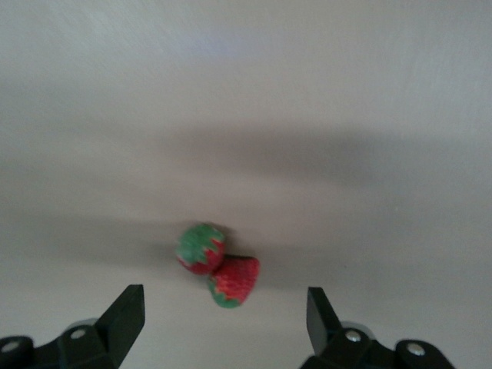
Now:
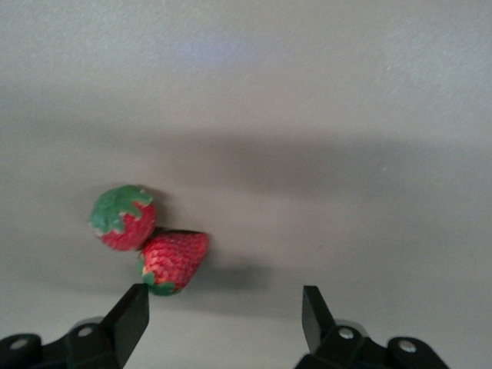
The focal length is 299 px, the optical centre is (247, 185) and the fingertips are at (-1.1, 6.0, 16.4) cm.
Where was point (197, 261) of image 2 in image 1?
[254, 281]
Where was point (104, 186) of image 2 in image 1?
[181, 223]
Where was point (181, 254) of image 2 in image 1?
[243, 277]
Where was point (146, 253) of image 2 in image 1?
[218, 276]
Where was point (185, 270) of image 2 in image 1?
[247, 288]
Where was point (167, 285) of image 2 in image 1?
[235, 300]
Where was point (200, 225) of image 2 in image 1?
[255, 252]
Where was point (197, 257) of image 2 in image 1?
[254, 278]
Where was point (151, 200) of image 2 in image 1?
[222, 236]
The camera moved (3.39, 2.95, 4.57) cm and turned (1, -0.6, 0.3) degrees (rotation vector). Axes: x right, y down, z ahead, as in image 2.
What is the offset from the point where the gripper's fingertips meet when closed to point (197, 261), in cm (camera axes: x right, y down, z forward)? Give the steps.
Match in image 1: (254, 281)
Lens distortion: small
With the camera's turn undone = (254, 281) rotated by (-1, 0.6, -0.3) degrees = (258, 287)
Disparity in x = 258 − 197 = 61 px
Pixels from centre = 258 − 247 = 11 px
Depth = (focal length × move right − pixels from centre × move ahead) / disparity = (299 × 3.39 − 11 × 4.57) / 61 = (1013.61 − 50.27) / 61 = 963.34 / 61 = 15.8 cm
Right of the camera = (x − centre x) × depth / focal length = (197 − 247) × 15.8 / 299 = -2.6 cm
Down from the camera = (y − centre y) × depth / focal length = (261 − 185) × 15.8 / 299 = 4.0 cm
From the fingertips = (right, down, depth) − fingertips = (-2.6, 4.0, 15.8) − (-1.1, 6.0, 16.4) = (-1.5, -2.0, -0.6) cm
Between the fingers? no
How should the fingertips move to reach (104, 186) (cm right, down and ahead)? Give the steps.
Match in image 1: (181, 223)
Lens distortion: small
With the camera's turn undone = (181, 223) rotated by (-1, 0.6, -0.3) degrees = (184, 229)
Disparity in x = 184 − 104 = 80 px
Pixels from centre = 184 − 247 = -63 px
Depth = (focal length × move right − pixels from centre × move ahead) / disparity = (299 × 3.39 − (-63) × 4.57) / 80 = (1013.61 − (-287.91)) / 80 = 1301.52 / 80 = 16.3 cm
Right of the camera ≈ -7.9 cm
Down from the camera ≈ 0.0 cm
From the fingertips = (right, down, depth) − fingertips = (-7.9, 0.0, 16.3) − (-1.1, 6.0, 16.4) = (-6.8, -6.0, -0.1) cm
Between the fingers? no
